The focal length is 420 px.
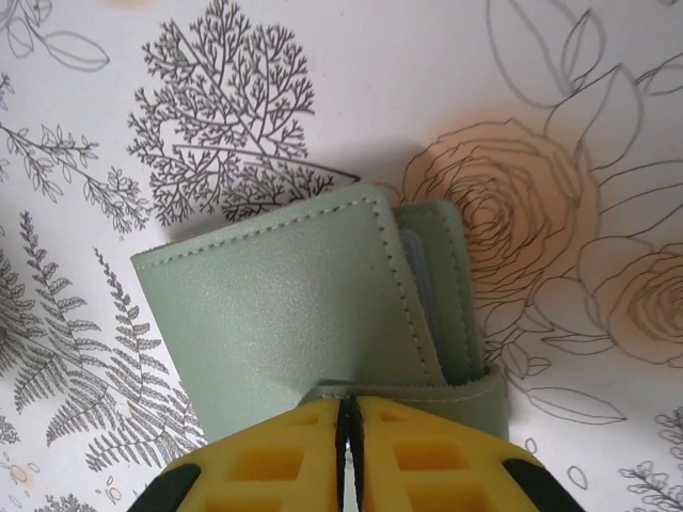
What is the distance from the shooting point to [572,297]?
8.8 cm

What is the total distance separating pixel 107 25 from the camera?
0.10 meters

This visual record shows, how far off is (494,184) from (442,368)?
4.2 centimetres

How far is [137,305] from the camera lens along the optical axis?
129 millimetres

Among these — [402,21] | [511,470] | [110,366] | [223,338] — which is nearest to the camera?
[511,470]

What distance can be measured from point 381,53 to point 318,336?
61 mm

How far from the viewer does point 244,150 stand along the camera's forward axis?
101 mm

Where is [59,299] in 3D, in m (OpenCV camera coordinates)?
(-0.097, 0.015, 0.140)

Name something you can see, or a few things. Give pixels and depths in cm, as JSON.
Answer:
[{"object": "card holder", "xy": [278, 309], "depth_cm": 9.4}]

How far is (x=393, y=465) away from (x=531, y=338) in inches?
1.94

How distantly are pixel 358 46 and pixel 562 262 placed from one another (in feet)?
0.20

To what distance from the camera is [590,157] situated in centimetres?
7.9

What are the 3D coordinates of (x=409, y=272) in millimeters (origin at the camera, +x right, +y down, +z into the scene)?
(13, 3, 83)

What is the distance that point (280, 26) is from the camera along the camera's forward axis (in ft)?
0.29

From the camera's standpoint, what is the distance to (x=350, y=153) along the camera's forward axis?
93mm

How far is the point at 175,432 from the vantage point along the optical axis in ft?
0.47

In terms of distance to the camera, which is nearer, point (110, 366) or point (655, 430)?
point (655, 430)

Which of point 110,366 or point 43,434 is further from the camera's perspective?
point 43,434
